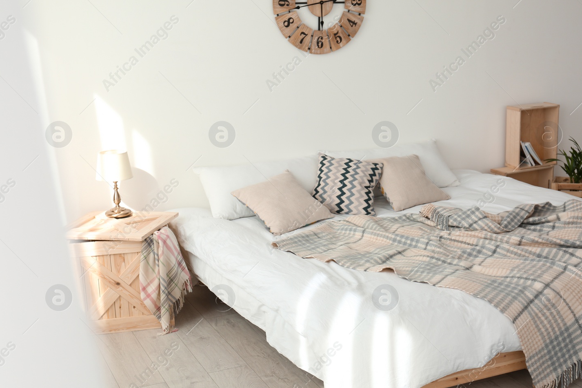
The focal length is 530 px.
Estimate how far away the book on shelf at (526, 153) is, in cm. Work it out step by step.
Edge pixels: (523, 141), (529, 165)
True size ≈ 19.6 cm
Size in pixels = sqrt((529 - 523)^2 + (165 - 141)^2) = 25 px
Depth = focal length * true size / size in pixels = 530 * 19.6 / 25 = 415.5 cm
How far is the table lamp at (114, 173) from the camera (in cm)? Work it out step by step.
Edge pixels: (114, 150), (114, 218)
True size ≈ 37.3 cm
Size in pixels = 218 - 150 = 68 px
Depth = focal length * true size / size in pixels = 530 * 37.3 / 68 = 290.7 cm
